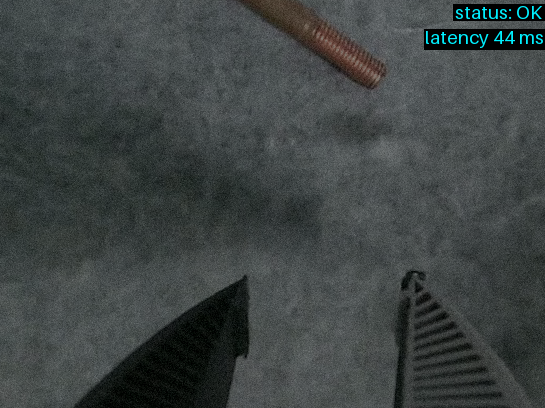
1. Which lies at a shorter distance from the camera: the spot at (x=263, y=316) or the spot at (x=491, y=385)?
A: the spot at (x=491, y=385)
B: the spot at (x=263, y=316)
A
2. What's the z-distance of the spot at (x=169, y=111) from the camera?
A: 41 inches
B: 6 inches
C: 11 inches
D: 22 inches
B
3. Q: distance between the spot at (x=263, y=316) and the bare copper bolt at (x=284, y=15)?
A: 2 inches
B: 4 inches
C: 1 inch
B
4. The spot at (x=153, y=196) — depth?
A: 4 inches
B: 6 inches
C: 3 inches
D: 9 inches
B
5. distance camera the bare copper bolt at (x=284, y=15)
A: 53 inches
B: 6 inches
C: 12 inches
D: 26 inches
B
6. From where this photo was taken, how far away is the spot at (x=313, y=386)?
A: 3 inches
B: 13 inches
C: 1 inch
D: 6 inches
D
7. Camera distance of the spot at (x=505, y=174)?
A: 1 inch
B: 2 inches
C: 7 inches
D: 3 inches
C
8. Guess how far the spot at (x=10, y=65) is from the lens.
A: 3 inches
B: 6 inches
B
